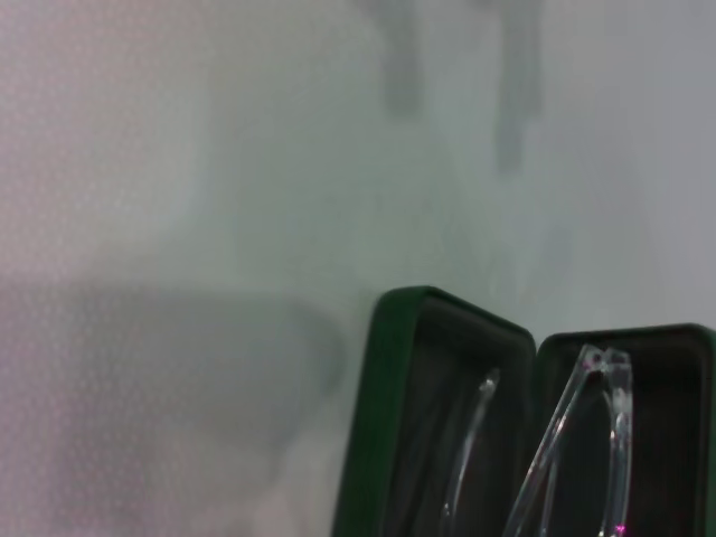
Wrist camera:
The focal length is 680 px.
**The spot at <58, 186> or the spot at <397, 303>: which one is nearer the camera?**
the spot at <58, 186>

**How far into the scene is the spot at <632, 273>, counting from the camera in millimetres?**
approximately 323 millimeters

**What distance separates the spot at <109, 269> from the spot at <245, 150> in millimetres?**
approximately 45 millimeters

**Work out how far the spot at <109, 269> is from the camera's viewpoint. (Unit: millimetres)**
approximately 140 millimeters

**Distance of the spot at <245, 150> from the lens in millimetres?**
approximately 166 millimeters

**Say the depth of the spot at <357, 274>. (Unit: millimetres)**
approximately 191 millimeters

